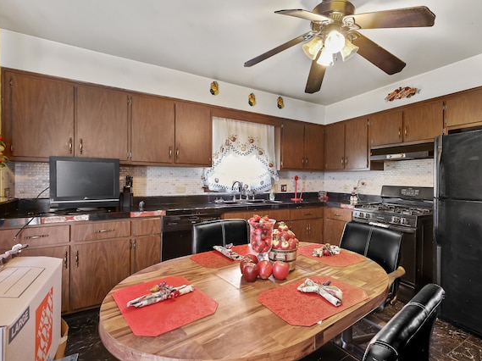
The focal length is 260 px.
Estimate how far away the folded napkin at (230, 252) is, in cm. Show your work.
Edges: (216, 245), (239, 260)
Real span ≈ 16.9 cm
Span in the image = √((239 - 216)² + (260 - 245)²) = 27 px
Depth = focal length × real span / span in the image = 260 × 16.9 / 27 = 162.7 cm
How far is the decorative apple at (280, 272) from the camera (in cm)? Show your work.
Edges: (280, 261), (280, 280)
Real span ≈ 9.4 cm
Span in the image = 280 - 261 = 19 px
Depth = focal length × real span / span in the image = 260 × 9.4 / 19 = 128.6 cm
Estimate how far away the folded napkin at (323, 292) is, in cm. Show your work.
Edges: (299, 285), (342, 303)
Real span ≈ 19.5 cm
Span in the image = √((342 - 299)² + (303 - 285)²) = 47 px
Depth = focal length × real span / span in the image = 260 × 19.5 / 47 = 107.9 cm
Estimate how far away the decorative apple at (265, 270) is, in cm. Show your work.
Edges: (264, 259), (264, 279)
Real span ≈ 9.4 cm
Span in the image = 279 - 259 = 20 px
Depth = focal length × real span / span in the image = 260 × 9.4 / 20 = 122.2 cm
